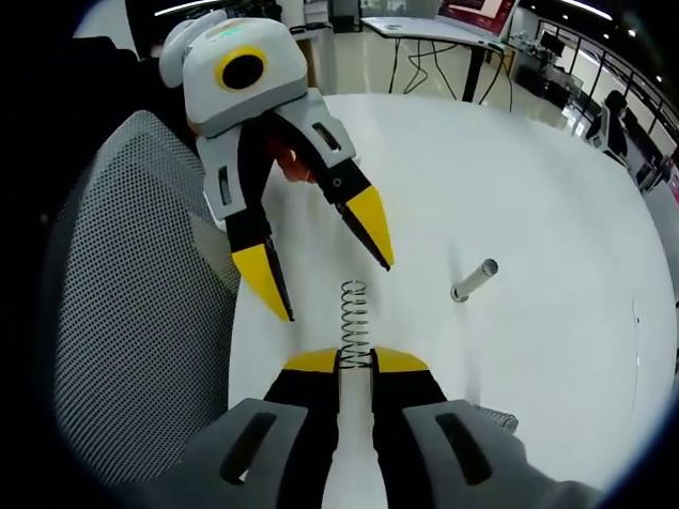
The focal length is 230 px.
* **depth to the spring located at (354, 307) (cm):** 18.0
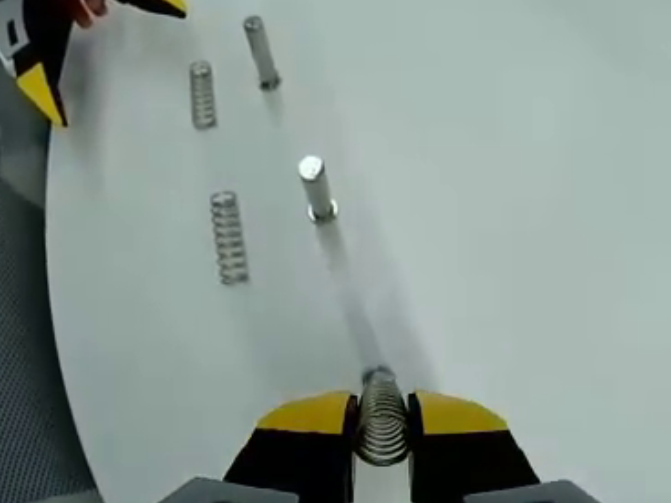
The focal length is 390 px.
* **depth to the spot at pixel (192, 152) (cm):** 23.7
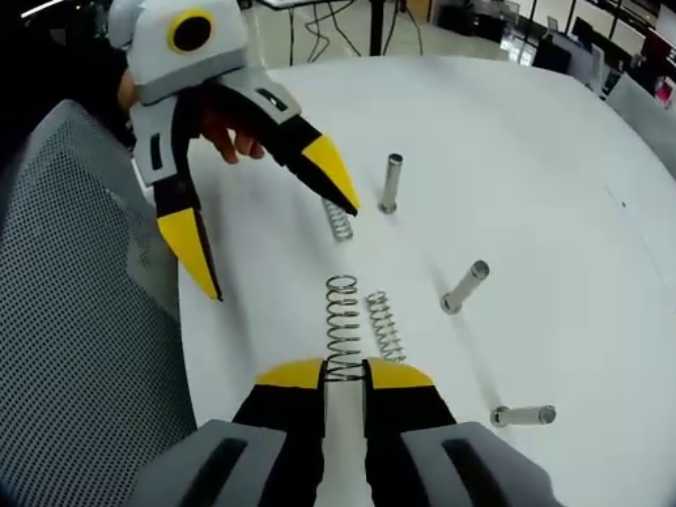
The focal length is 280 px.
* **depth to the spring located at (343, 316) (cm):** 19.7
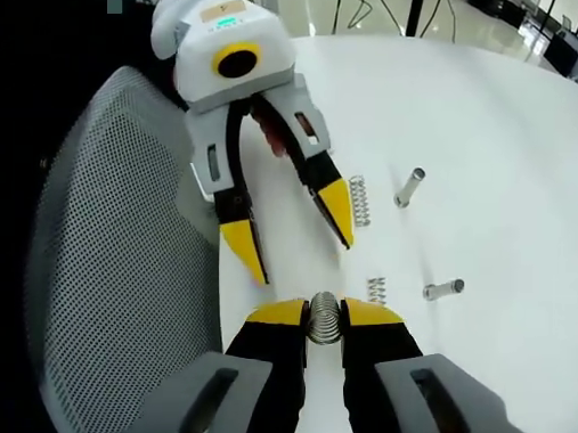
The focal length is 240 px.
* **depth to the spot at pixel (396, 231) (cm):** 22.9
